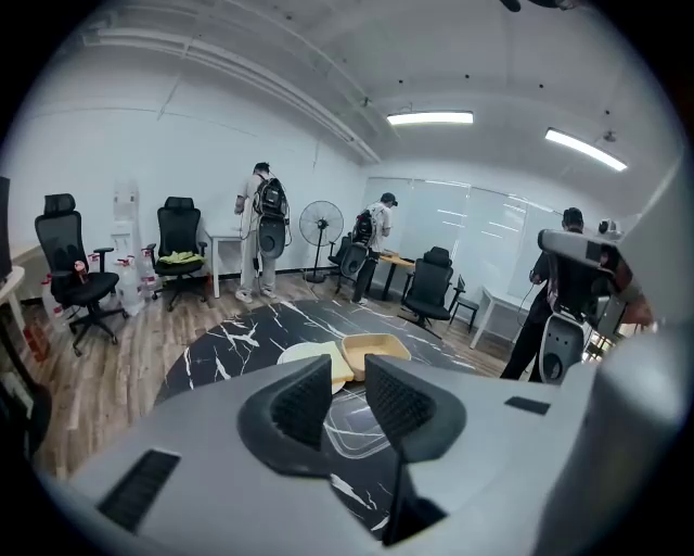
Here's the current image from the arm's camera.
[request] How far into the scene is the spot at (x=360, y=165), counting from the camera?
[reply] around 3.355 meters
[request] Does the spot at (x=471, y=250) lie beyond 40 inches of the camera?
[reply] yep
